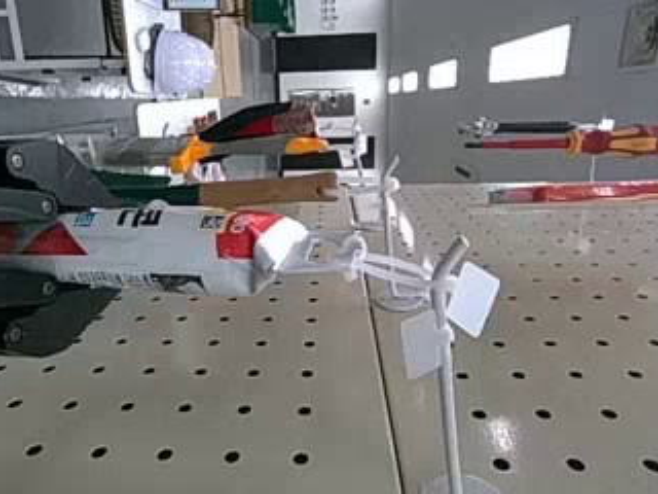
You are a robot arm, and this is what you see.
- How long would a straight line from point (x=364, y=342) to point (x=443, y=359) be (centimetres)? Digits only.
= 12.9
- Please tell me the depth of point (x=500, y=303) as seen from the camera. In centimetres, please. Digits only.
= 31.1
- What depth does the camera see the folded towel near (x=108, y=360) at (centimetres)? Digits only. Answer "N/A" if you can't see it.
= N/A
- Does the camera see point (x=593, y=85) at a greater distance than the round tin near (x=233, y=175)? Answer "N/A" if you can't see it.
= N/A
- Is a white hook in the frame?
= yes
